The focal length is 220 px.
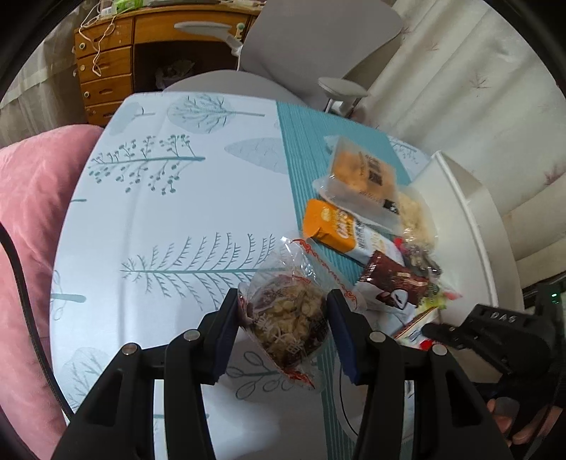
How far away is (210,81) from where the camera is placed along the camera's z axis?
0.568m

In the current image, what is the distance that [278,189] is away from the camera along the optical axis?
0.701 ft

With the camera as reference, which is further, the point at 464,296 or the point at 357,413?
the point at 464,296

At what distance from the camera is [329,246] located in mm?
203

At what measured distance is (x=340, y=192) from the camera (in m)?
0.193

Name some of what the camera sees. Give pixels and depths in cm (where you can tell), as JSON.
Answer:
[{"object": "tree-print table", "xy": [159, 212], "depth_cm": 16.4}, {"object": "brown packet", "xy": [393, 283], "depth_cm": 17.8}, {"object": "orange packet", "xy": [331, 230], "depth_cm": 17.7}, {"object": "tan cake packet", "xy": [361, 173], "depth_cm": 19.8}, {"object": "grey chair", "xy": [318, 46]}, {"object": "clear-wrapped nut cake packet", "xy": [285, 317]}]

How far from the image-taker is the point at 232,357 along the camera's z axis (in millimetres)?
138

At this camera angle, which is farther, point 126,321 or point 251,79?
point 251,79

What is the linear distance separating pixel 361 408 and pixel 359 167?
0.233 meters

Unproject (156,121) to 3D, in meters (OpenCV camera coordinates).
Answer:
(-0.151, -0.143, 0.203)

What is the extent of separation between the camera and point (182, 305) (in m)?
0.142

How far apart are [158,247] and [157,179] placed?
2.70 inches

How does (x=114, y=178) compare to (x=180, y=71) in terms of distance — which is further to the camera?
(x=180, y=71)

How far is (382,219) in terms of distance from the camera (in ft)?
0.653

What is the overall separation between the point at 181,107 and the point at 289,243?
0.236 m

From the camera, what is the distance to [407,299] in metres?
0.178

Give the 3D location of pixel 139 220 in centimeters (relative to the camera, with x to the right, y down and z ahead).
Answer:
(-12.0, -1.7, 15.5)

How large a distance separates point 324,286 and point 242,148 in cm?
17.2
